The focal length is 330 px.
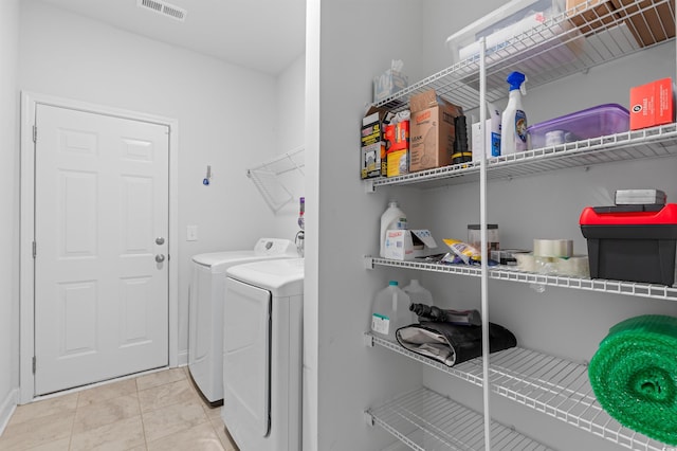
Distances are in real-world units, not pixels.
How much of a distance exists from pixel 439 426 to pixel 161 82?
318 centimetres

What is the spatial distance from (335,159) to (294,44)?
77.5 inches

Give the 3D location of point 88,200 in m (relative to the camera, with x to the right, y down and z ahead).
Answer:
(-1.89, -0.19, 2.48)

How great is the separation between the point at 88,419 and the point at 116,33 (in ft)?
9.15

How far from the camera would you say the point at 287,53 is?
9.75ft

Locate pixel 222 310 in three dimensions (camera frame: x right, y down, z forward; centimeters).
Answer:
(-74, 54, 208)

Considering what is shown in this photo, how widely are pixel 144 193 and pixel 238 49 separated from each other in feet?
4.88

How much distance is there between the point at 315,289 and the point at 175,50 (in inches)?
105

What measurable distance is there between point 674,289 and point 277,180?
2.97m

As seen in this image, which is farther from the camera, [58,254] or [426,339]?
[58,254]

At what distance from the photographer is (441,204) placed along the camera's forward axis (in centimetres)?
165

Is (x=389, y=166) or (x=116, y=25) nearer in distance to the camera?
(x=389, y=166)

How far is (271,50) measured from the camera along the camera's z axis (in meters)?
2.92

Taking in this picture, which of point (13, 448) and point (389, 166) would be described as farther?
point (13, 448)

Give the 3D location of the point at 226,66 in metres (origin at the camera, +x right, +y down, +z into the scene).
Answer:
(-1.06, -1.51, 3.11)

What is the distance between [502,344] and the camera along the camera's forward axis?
127 cm

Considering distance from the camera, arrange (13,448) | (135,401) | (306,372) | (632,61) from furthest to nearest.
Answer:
1. (135,401)
2. (13,448)
3. (306,372)
4. (632,61)

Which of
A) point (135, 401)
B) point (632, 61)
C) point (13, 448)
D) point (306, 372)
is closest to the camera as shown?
point (632, 61)

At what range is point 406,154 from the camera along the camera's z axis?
1311 mm

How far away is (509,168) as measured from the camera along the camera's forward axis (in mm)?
1228

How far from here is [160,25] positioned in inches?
101

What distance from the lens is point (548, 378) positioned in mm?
1143

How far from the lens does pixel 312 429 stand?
1.36 m
